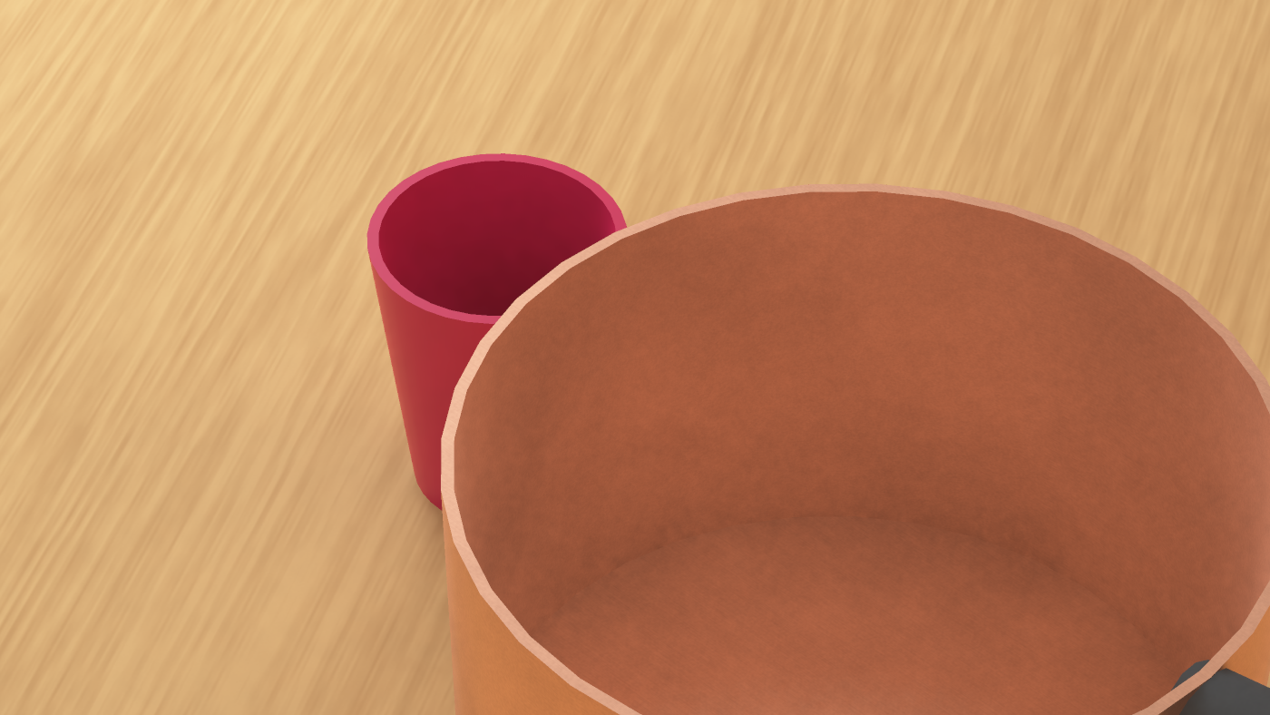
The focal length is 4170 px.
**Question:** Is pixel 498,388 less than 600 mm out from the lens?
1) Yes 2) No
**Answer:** 2)

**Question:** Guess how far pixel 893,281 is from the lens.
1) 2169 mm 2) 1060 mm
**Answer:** 2)

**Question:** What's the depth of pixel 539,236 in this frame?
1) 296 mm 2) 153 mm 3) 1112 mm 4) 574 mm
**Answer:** 3)

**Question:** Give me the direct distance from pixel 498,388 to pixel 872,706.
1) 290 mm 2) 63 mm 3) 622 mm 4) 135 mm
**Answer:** 4)

